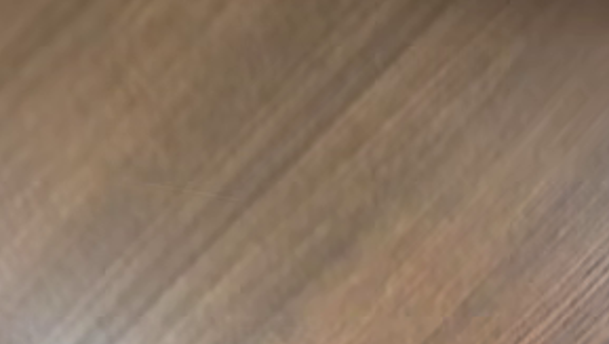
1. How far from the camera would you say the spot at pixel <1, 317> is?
Estimated at 31 centimetres.
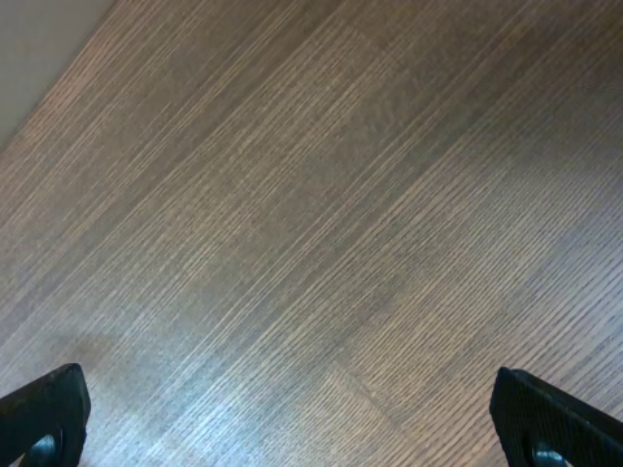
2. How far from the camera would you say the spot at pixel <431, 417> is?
Estimated at 26 centimetres.
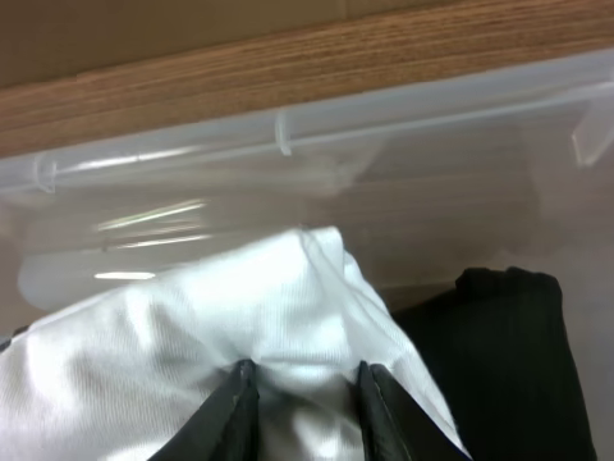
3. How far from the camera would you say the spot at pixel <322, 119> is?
Estimated at 22 centimetres.
